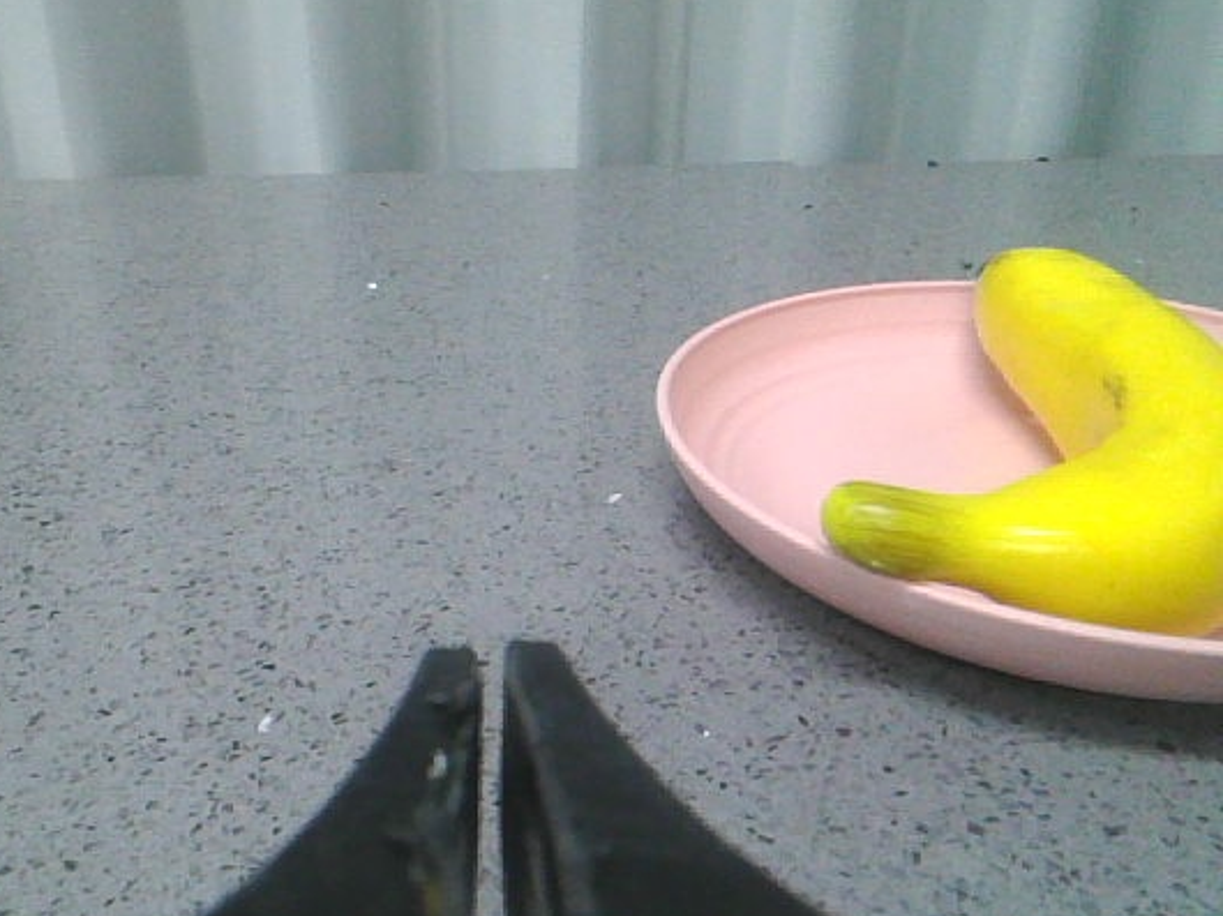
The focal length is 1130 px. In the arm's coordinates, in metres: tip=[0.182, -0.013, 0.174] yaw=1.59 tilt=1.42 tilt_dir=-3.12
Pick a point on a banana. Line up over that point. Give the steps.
Banana: pixel (1094, 469)
Where the gripper would land: below the image
Offset right in the image ≈ 0.121 m
Offset up in the image ≈ 0.110 m
Image right, in the arm's axes = (cos(yaw), sin(yaw)) = (cos(1.59), sin(1.59)) = (-0.019, 1.000)
Image up, in the arm's axes = (-sin(yaw), cos(yaw)) = (-1.000, -0.019)
Move = offset right · image right + offset up · image up = 0.121 · (-0.019, 1.000) + 0.110 · (-1.000, -0.019) = (-0.112, 0.119) m
Goal = tip + move = (0.182, -0.013) + (-0.112, 0.119) = (0.070, 0.106) m
Length of the move = √((-0.112)² + 0.119²) = 0.163 m
Lined up to begin with (within 0.02 m)? 0.163 ≥ 0.02, so no
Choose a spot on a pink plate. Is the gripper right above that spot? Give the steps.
Pink plate: pixel (783, 411)
Where the gripper would land: below the image
Offset right in the image ≈ 0.091 m
Offset up in the image ≈ 0.211 m
Image right, in the arm's axes = (cos(yaw), sin(yaw)) = (cos(1.59), sin(1.59)) = (-0.019, 1.000)
Image up, in the arm's axes = (-sin(yaw), cos(yaw)) = (-1.000, -0.019)
Move = offset right · image right + offset up · image up = 0.091 · (-0.019, 1.000) + 0.211 · (-1.000, -0.019) = (-0.213, 0.087) m
Goal = tip + move = (0.182, -0.013) + (-0.213, 0.087) = (-0.031, 0.074) m
Length of the move = √((-0.213)² + 0.087²) = 0.230 m
Lined up (within 0.02 m)? 0.230 ≥ 0.02, so no
